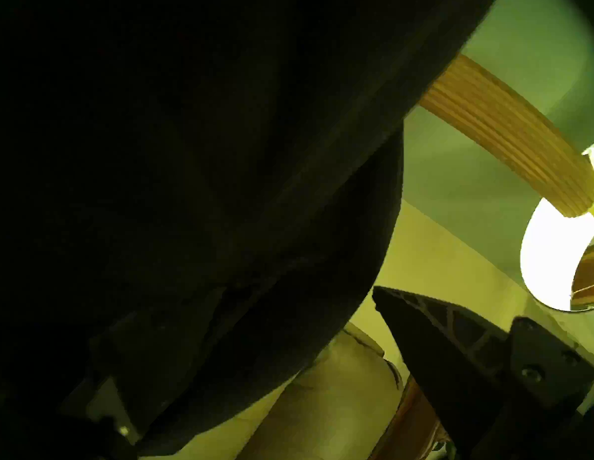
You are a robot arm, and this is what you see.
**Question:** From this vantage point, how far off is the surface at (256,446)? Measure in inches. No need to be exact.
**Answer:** 17 inches.

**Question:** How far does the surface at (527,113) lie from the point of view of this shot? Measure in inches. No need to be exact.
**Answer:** 13 inches.

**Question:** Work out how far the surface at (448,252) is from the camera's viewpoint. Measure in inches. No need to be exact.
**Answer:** 47 inches.

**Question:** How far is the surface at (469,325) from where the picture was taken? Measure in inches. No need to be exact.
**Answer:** 3 inches.

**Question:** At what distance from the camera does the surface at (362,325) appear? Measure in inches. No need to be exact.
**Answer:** 41 inches.

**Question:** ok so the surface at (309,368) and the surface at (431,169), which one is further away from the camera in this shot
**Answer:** The surface at (431,169).

